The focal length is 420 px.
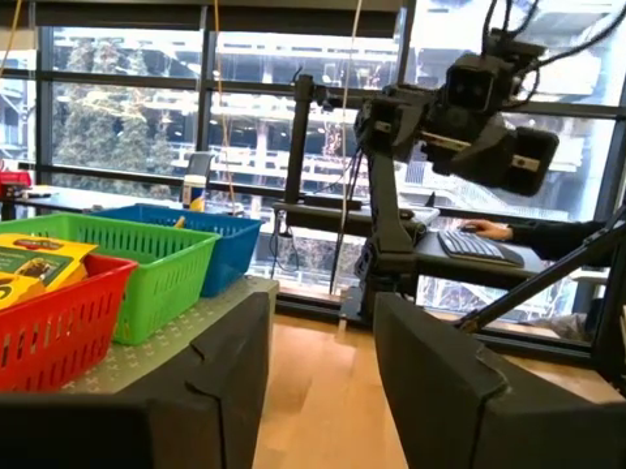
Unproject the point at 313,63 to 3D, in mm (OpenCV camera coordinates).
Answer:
(-2, -1326, 3277)

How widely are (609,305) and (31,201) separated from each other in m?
2.446

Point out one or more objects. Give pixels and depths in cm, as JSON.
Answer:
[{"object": "red bin", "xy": [4, 345], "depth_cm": 15.3}]

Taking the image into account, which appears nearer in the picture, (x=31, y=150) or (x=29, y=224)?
(x=29, y=224)

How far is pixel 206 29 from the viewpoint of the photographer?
3.321 meters

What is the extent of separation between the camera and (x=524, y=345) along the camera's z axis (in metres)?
0.722

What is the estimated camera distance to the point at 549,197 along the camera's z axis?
3115 mm

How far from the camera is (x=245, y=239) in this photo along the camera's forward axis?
40.0 centimetres

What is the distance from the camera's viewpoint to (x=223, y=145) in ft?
11.153

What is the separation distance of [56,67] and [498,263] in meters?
3.942

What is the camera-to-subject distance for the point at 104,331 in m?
0.222

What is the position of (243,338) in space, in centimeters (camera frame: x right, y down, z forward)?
(-1.3, 1.9, 7.6)

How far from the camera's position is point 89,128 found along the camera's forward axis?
3549mm

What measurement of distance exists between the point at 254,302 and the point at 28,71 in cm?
448.5

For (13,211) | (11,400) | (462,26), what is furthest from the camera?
(462,26)

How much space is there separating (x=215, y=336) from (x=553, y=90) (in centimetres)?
349.8

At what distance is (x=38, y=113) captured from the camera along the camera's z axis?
3585 mm
